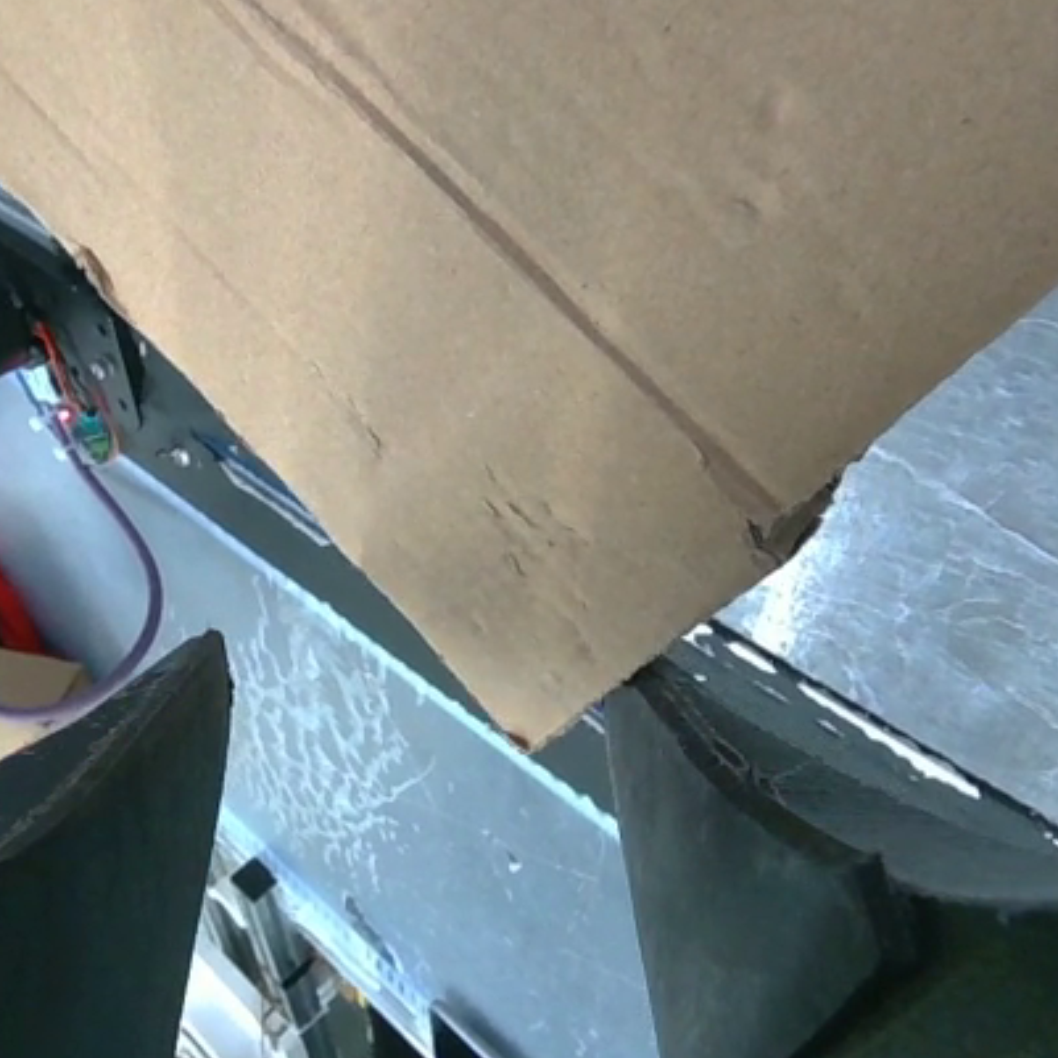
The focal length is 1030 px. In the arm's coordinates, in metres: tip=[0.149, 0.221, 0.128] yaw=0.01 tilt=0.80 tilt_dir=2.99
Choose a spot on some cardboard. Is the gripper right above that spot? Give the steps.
Cardboard: pixel (563, 228)
Going straight down, the gripper lands at: (426, 651)
Offset right in the image: about 0.010 m
Offset up in the image: about 0.068 m
Image right, in the arm's axes = (cos(yaw), sin(yaw)) = (cos(0.01), sin(0.01)) = (1.000, 0.010)
Image up, in the arm's axes = (-sin(yaw), cos(yaw)) = (-0.010, 1.000)
Move = offset right * image right + offset up * image up = 0.010 * (1.000, 0.010) + 0.068 * (-0.010, 1.000) = (0.009, 0.068) m
Target = tip + move = (0.149, 0.221) + (0.009, 0.068) = (0.158, 0.289) m
Length of the move = sqrt(0.009^2 + 0.068^2) = 0.069 m
Lined up (within 0.02 m)? 0.069 >= 0.02, so no
